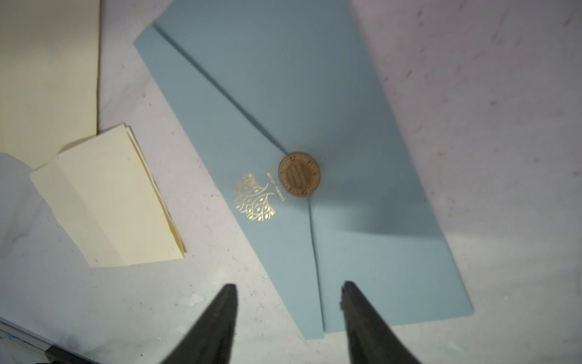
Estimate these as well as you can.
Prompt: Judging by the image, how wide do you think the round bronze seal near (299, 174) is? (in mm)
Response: 26

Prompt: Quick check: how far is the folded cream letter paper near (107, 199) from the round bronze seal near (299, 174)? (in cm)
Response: 17.6

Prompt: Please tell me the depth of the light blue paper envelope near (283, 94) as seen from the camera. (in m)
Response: 0.112

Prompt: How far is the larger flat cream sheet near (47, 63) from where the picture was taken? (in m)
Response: 0.151

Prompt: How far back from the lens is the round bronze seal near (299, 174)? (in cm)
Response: 12.3

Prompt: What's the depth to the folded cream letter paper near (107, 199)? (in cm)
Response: 17.9

